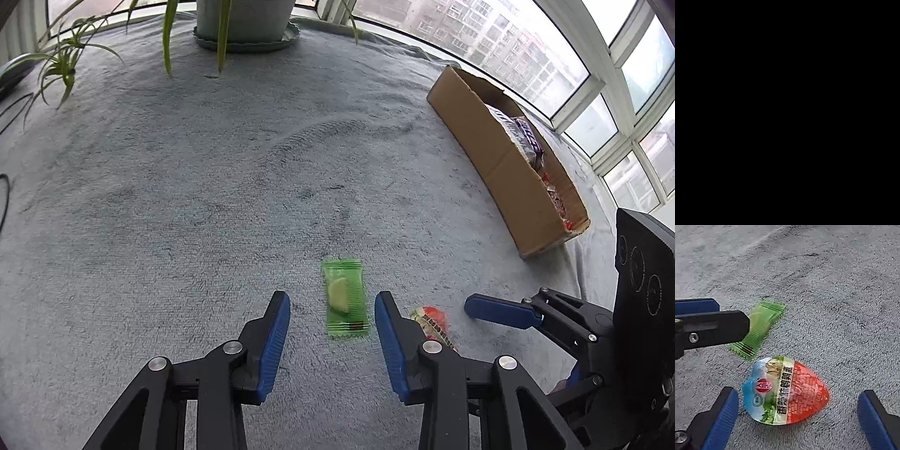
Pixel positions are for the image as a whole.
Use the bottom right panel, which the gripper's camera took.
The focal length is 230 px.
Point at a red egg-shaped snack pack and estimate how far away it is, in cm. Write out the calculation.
Location: (785, 391)
Edges: (748, 376), (817, 411)
Apparent size = √((817 − 748)² + (411 − 376)²) = 77 px
Actual size ≈ 4.4 cm
Depth = focal length × actual size ÷ apparent size = 230 × 4.4 ÷ 77 = 13.1 cm
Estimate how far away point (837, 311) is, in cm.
15.4
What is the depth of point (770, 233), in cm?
22.3
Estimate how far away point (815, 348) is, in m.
0.15
